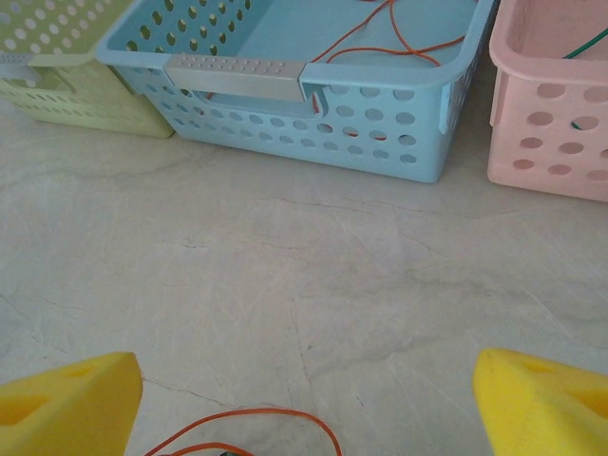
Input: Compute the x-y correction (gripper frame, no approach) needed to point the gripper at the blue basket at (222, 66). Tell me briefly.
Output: Move 38 mm left and 64 mm up.
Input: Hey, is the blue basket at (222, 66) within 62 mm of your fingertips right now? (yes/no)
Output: No.
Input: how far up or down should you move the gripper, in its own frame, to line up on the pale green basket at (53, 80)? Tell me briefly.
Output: You'd move 51 mm up.
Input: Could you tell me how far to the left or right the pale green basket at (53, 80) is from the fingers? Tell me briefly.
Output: 180 mm left, more or less.
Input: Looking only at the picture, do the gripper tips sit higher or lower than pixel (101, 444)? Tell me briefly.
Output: The gripper tips are higher in the picture.
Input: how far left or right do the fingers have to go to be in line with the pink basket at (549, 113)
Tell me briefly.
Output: Roughly 95 mm right for the pink basket at (549, 113).
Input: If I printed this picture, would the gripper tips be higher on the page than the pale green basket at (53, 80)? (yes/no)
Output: No.
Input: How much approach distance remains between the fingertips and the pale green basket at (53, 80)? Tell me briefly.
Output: 219 mm or so.
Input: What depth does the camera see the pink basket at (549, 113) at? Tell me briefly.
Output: The depth is 143 mm.
